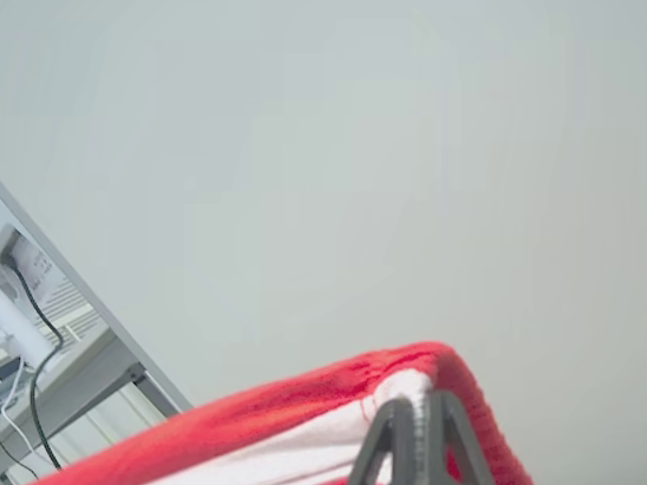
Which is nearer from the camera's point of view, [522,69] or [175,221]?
[522,69]

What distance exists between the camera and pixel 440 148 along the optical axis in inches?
17.99

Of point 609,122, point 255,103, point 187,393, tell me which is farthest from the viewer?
point 187,393

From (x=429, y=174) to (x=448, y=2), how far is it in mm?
116

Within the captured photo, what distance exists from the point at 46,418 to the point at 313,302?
689mm

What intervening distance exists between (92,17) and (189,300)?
27.3 cm

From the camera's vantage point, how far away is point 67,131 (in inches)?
25.57

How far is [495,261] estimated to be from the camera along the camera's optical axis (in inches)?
18.19

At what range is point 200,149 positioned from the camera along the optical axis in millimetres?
578

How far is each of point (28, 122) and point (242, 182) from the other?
10.14 inches

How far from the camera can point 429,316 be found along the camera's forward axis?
0.512m

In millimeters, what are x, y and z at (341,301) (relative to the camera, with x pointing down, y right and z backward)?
(56, 17, -559)

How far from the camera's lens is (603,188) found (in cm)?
40.1

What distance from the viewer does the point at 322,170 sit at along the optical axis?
52.0 cm

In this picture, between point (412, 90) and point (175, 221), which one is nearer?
point (412, 90)

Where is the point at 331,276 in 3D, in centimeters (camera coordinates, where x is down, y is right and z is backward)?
(3.3, 0.7, -55.6)

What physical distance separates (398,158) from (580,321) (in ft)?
0.638

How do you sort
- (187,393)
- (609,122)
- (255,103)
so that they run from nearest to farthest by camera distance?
(609,122)
(255,103)
(187,393)

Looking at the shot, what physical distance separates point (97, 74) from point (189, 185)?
0.408 ft

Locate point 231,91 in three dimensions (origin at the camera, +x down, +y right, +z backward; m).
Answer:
(-0.123, -0.074, -0.539)

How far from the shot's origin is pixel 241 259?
23.80 inches

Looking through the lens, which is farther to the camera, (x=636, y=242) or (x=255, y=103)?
(x=255, y=103)

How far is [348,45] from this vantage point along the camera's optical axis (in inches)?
18.57
